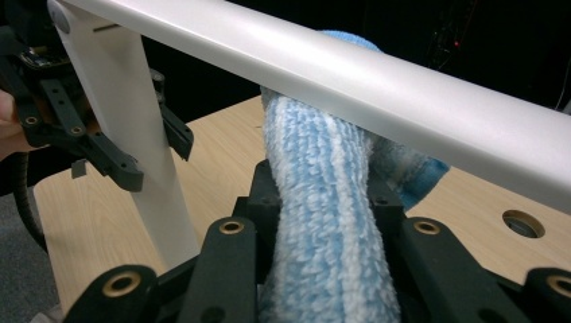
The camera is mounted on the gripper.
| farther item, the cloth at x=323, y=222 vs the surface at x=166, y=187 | surface at x=166, y=187 |
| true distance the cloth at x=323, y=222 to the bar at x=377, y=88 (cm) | 3.9 |
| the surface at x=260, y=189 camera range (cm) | 8.2 |
